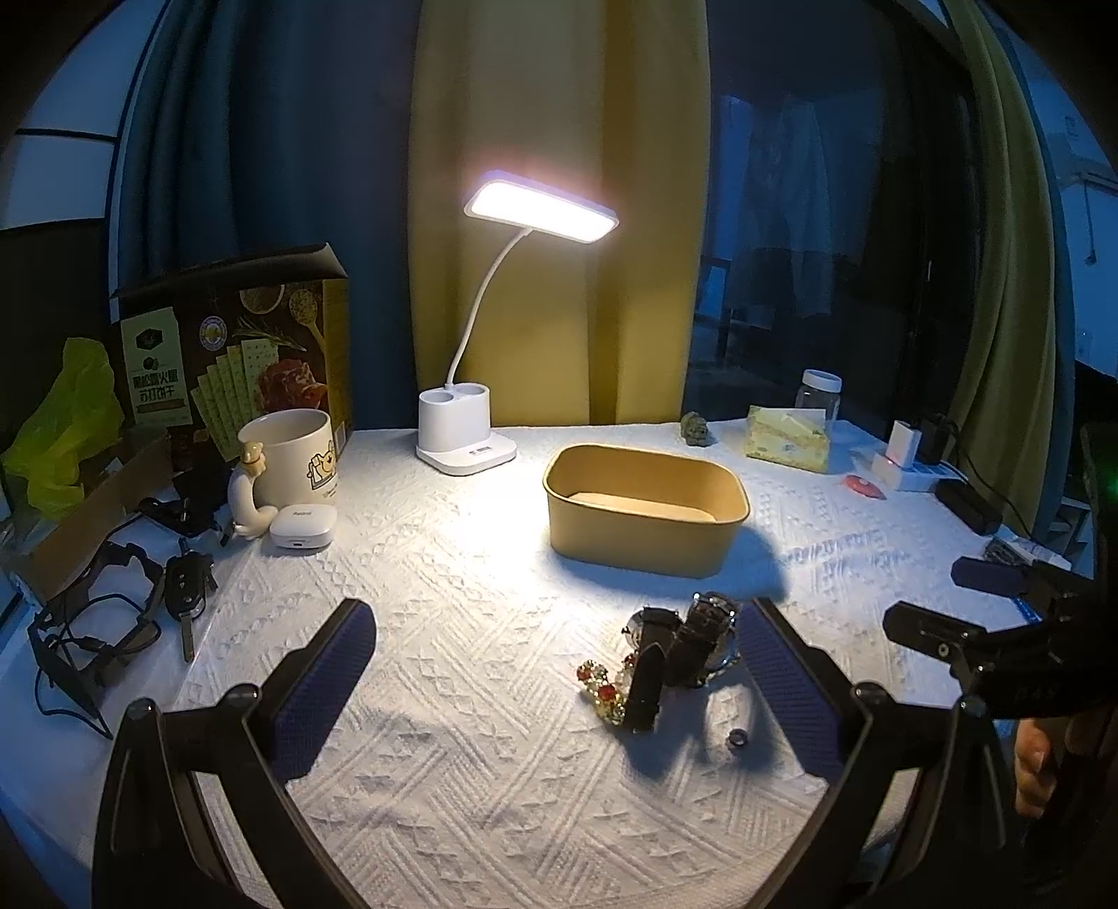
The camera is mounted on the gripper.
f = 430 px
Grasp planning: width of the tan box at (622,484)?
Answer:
0.145m
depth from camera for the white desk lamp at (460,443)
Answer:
0.493m
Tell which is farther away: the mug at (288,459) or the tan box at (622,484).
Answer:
The tan box
